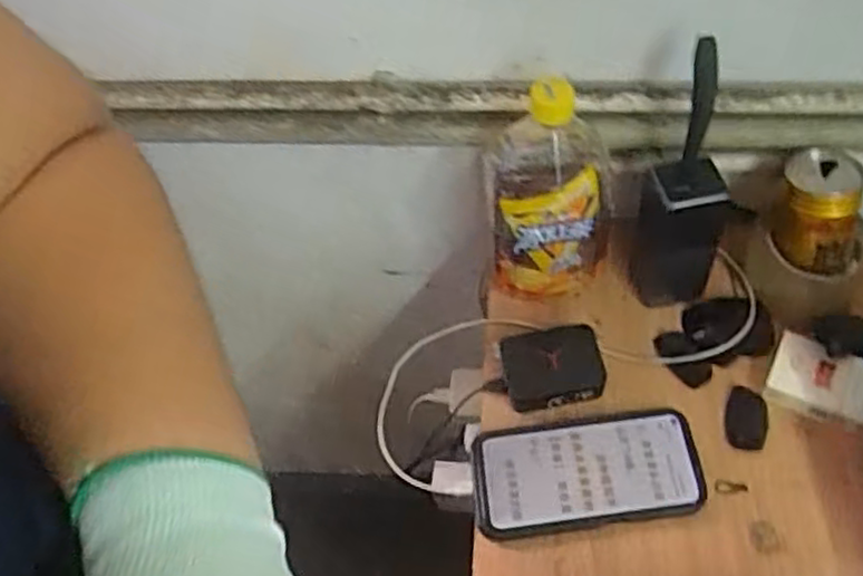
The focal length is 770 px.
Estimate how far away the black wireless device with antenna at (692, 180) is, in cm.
58.6
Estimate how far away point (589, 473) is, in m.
0.560
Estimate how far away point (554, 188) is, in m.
0.546
